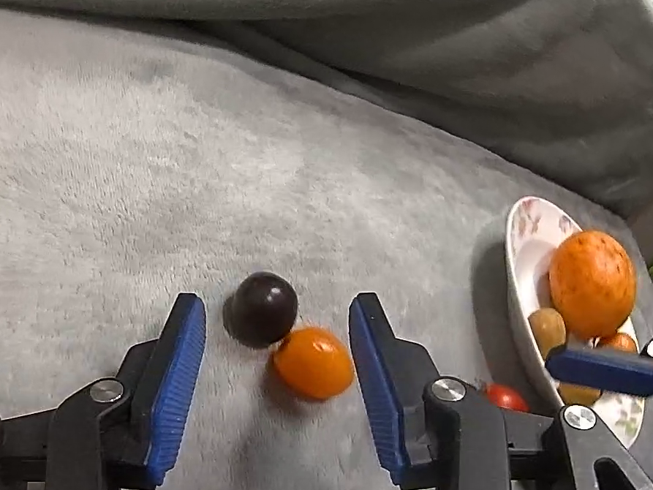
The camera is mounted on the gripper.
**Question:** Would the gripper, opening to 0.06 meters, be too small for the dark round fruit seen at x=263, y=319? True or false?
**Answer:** False.

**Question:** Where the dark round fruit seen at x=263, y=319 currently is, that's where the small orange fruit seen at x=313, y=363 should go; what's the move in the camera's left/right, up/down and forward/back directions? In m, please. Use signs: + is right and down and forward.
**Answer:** (-0.016, -0.014, 0.005)

